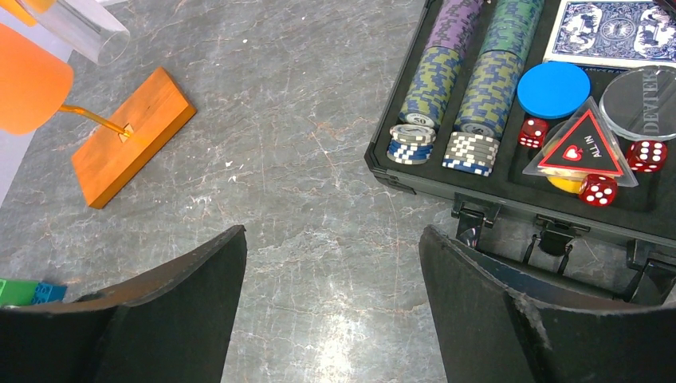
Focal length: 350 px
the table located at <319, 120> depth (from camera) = 0.42m
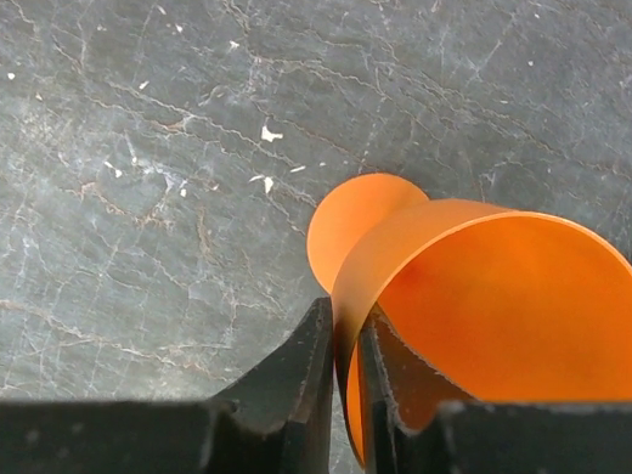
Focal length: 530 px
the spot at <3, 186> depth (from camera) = 0.25m
